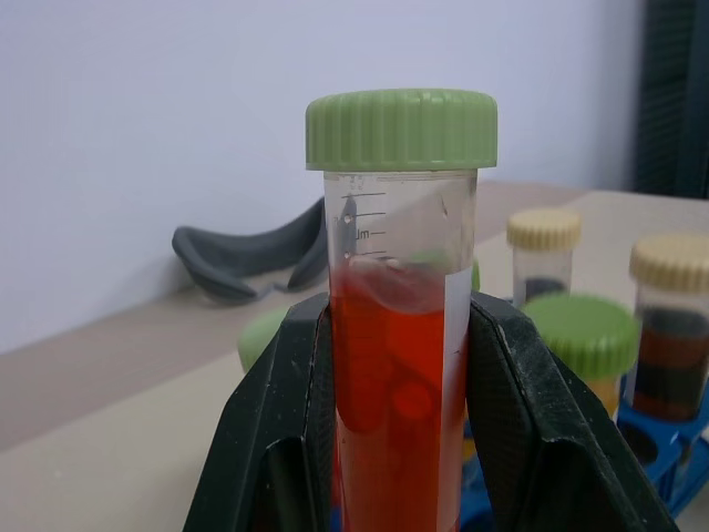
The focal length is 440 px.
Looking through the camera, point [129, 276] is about 19.0 inches away.
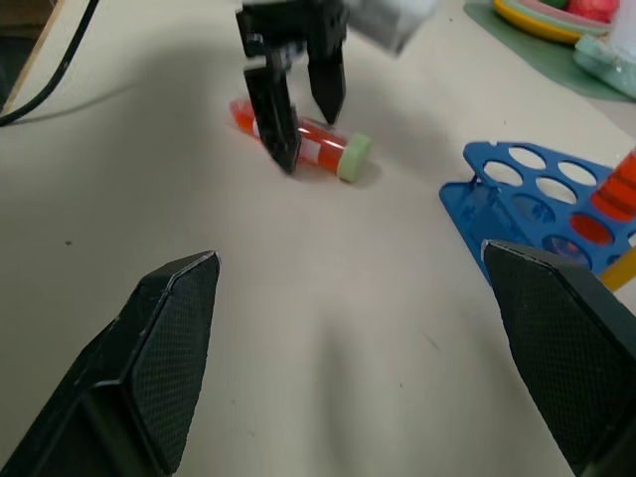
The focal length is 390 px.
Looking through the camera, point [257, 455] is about 6.0 inches away.
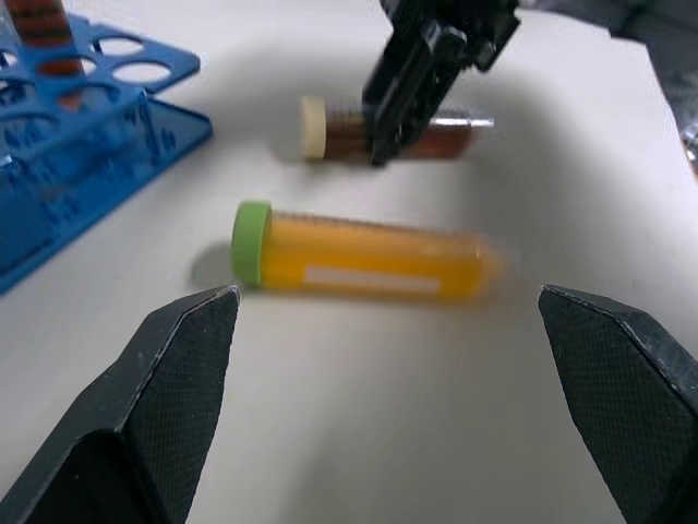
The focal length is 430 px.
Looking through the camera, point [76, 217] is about 7.8 inches away.
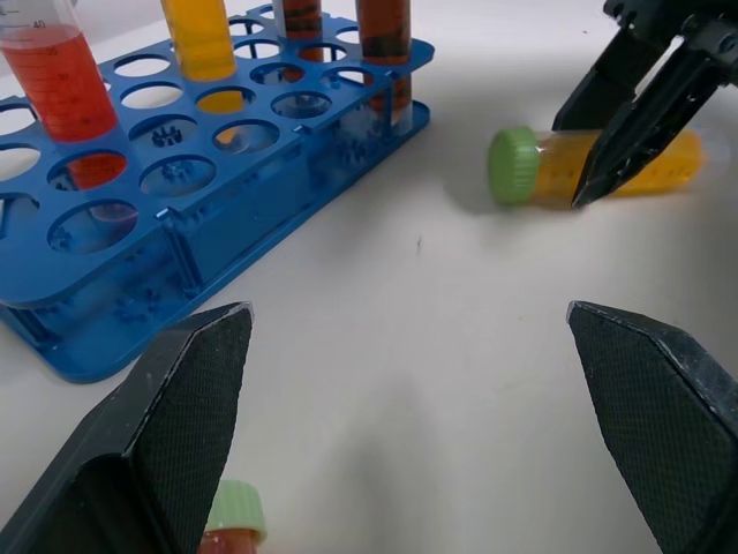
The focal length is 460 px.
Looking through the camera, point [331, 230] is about 8.7 inches away.
